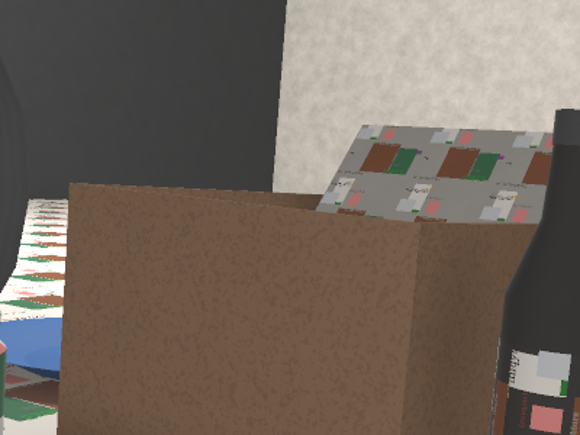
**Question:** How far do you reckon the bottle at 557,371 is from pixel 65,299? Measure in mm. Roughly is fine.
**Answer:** 329

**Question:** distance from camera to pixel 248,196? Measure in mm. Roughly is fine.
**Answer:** 769

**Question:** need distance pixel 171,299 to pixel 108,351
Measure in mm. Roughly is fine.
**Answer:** 66

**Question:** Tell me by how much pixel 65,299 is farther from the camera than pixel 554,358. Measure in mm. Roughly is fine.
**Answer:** 179

